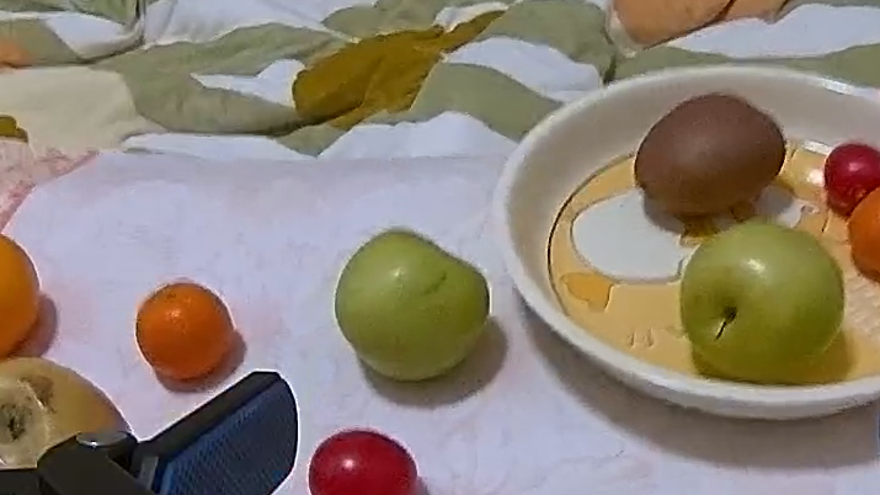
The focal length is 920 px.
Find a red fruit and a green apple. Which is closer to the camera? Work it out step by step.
Red fruit: at (362, 479), depth ≈ 26.0 cm
Green apple: at (411, 307), depth ≈ 29.7 cm
Compare the depths: 26.0 < 29.7
Closer: red fruit
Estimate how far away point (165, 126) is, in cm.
79.2
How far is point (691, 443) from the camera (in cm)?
29.4
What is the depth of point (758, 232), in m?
0.299
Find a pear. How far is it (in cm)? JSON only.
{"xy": [21, 411], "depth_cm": 23.2}
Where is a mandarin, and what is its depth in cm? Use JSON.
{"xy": [184, 331], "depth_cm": 30.7}
